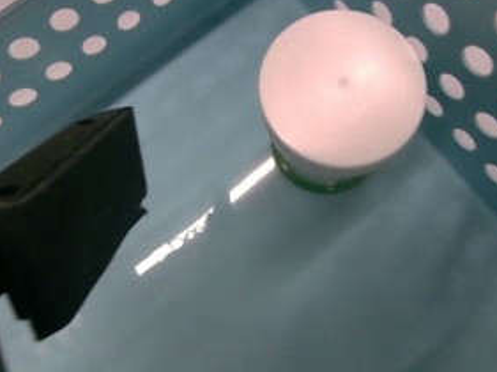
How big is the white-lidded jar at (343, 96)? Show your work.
Physical size ≈ 4.0 cm
Edges: (304, 17), (377, 164)
Apparent size = √((377 - 304)² + (164 - 17)²) = 164 px
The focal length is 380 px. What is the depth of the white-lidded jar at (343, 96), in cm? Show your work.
Depth = focal length · physical size / apparent size = 380 · 4.0 / 164 = 9.3 cm
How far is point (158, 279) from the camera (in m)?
0.135
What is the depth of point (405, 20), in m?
0.108
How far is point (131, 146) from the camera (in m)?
0.079
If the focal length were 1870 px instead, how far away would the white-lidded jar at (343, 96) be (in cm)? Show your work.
Depth = focal length · physical size / apparent size = 1870 · 4.0 / 164 = 45.6 cm
